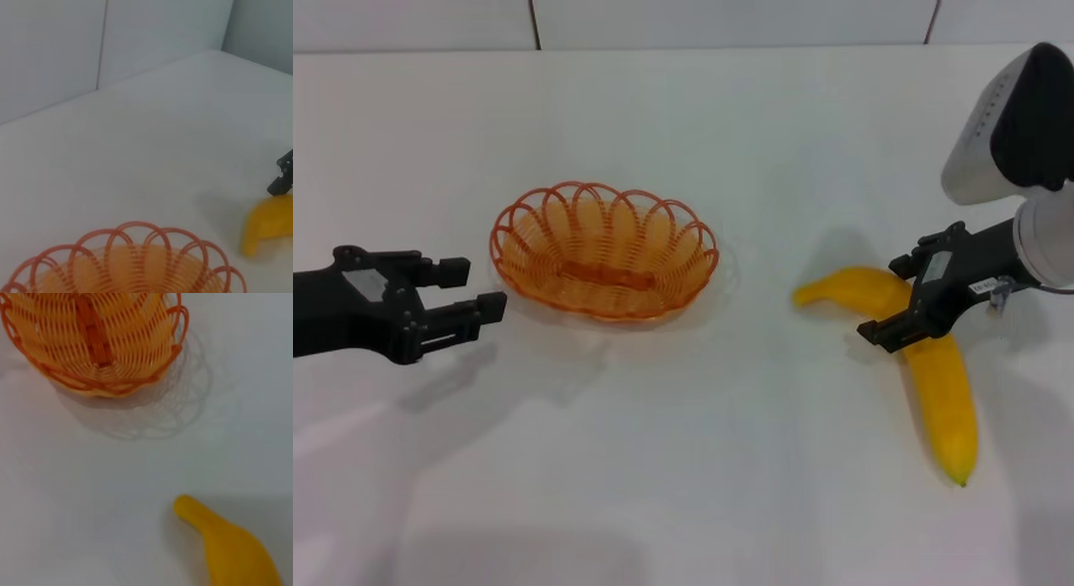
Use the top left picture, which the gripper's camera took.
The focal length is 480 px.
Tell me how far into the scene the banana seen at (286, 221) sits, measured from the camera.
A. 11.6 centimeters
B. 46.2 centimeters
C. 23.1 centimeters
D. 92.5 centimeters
B
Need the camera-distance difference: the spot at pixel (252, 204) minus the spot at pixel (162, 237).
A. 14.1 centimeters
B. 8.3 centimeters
A
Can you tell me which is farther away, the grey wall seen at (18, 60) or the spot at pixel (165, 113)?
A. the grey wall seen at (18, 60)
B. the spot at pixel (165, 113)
B
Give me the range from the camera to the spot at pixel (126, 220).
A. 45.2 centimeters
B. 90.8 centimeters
A
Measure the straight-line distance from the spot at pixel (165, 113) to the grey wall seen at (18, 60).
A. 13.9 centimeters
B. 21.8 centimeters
B
